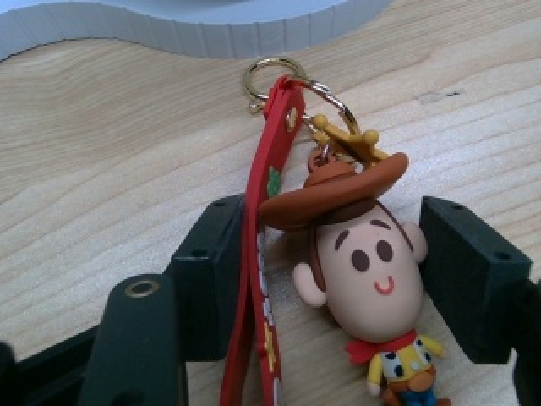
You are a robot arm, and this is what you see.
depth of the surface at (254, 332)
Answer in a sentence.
The camera's distance to the surface at (254, 332) comes out to 9.6 cm.
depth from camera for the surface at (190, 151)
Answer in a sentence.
Relative to the camera, the surface at (190, 151) sits at a depth of 12.8 cm.
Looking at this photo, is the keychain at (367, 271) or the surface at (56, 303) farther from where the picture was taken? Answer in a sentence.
Between the keychain at (367, 271) and the surface at (56, 303), the object deeper in the scene is the surface at (56, 303).
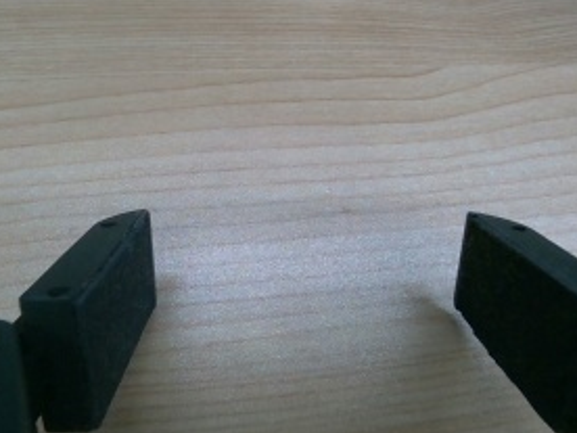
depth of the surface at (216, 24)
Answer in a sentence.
The camera's distance to the surface at (216, 24) comes out to 15.1 cm.
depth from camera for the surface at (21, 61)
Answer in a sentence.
Relative to the camera, the surface at (21, 61) sits at a depth of 13.6 cm.
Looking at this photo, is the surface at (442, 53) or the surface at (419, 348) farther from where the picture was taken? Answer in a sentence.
Between the surface at (442, 53) and the surface at (419, 348), the object deeper in the scene is the surface at (442, 53).
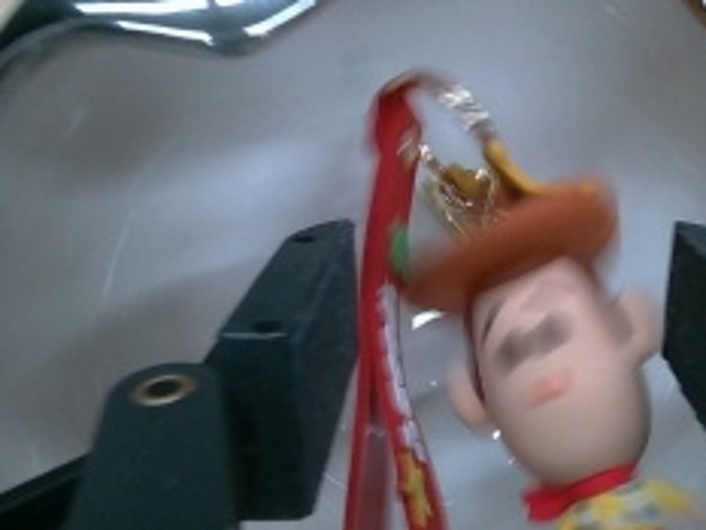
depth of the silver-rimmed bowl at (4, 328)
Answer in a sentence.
The camera's distance to the silver-rimmed bowl at (4, 328) comes out to 9.0 cm.
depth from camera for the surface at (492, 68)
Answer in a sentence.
Relative to the camera, the surface at (492, 68) sits at a depth of 12.6 cm.
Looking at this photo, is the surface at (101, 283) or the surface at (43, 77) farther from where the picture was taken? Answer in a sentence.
Between the surface at (101, 283) and the surface at (43, 77), the object deeper in the scene is the surface at (101, 283).
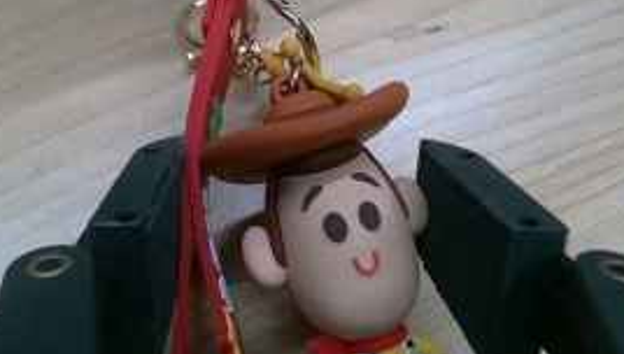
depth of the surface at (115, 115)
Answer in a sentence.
The camera's distance to the surface at (115, 115) comes out to 12.7 cm.
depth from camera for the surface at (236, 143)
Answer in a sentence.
Relative to the camera, the surface at (236, 143) sits at a depth of 8.1 cm.
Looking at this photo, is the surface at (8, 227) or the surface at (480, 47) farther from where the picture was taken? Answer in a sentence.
Between the surface at (8, 227) and the surface at (480, 47), the object deeper in the scene is the surface at (480, 47).
